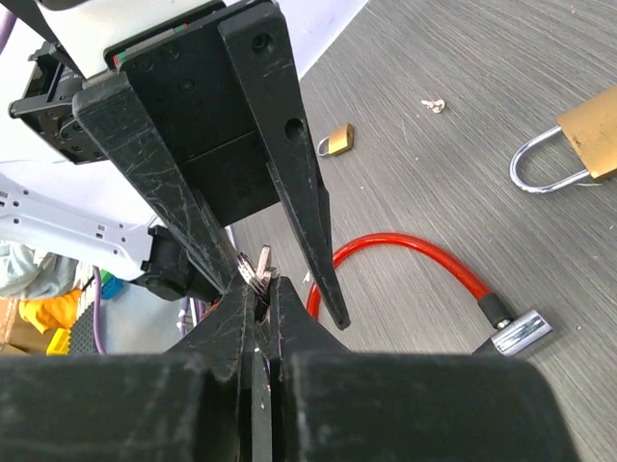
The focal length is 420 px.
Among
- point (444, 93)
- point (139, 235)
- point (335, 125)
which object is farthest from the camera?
point (335, 125)

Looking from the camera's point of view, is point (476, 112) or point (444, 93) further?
point (444, 93)

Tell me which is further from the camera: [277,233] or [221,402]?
[277,233]

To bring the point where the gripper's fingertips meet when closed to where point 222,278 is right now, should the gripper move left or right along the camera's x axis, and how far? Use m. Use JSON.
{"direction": "left", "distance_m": 0.018}

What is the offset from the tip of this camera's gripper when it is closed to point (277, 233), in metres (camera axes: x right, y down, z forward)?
(-0.030, -0.014, 0.441)

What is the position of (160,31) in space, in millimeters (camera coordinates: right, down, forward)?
(-52, -70, 142)

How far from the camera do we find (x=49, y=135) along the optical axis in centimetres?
25.8

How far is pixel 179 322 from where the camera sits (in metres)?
0.661

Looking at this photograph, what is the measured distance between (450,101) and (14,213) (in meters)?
0.475

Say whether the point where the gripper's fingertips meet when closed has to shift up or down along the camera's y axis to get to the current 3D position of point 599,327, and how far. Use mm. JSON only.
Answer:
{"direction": "down", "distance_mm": 51}

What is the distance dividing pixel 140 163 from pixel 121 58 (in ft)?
0.118

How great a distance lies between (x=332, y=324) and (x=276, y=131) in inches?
13.65

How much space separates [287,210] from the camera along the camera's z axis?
0.164 metres

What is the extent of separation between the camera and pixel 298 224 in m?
0.161

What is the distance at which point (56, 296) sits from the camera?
177.5 cm

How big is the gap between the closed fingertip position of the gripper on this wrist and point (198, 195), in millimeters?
43

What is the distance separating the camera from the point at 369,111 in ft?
1.779

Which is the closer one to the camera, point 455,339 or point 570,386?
point 570,386

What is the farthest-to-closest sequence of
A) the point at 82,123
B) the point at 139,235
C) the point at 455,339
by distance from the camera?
the point at 139,235, the point at 455,339, the point at 82,123

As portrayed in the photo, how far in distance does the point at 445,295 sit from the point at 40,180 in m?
0.721

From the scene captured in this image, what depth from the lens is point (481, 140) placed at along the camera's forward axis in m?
0.421

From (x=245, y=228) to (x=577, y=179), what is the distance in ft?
1.426

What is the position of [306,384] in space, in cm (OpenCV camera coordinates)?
(0.0, 1.3, 3.5)

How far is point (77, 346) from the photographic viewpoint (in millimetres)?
903

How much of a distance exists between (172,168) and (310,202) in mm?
54

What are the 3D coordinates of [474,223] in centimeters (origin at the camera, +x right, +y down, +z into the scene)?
(15.2, -0.7, 39.6)

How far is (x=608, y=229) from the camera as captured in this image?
0.326 metres
